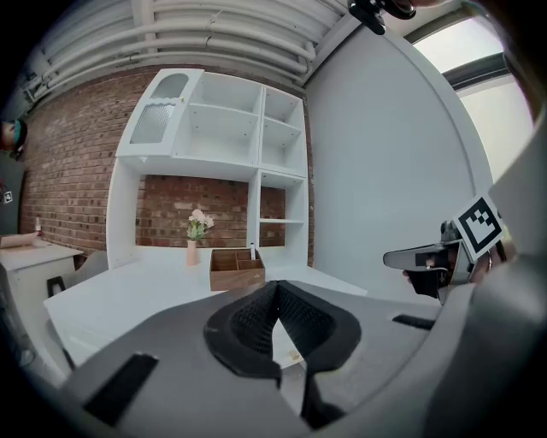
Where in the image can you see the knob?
(295, 354)

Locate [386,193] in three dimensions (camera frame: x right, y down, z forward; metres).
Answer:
(0.624, -0.133, 0.579)

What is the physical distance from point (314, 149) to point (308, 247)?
3.038ft

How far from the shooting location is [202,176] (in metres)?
0.707

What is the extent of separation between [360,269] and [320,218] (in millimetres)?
501

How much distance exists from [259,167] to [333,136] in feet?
2.528

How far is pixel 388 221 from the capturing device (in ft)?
1.866

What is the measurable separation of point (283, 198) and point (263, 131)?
0.502 meters

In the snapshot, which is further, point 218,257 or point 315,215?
point 315,215

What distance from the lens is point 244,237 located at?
2.856 ft

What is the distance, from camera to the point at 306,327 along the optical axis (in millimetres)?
68

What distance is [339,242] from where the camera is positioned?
0.864m

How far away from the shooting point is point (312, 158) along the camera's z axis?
45.48 inches

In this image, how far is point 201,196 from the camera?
2.512 ft

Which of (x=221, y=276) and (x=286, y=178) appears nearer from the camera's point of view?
(x=221, y=276)

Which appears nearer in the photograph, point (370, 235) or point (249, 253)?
point (249, 253)

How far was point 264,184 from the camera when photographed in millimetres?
804

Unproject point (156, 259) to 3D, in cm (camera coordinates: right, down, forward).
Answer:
(-67.1, 24.0, 56.8)
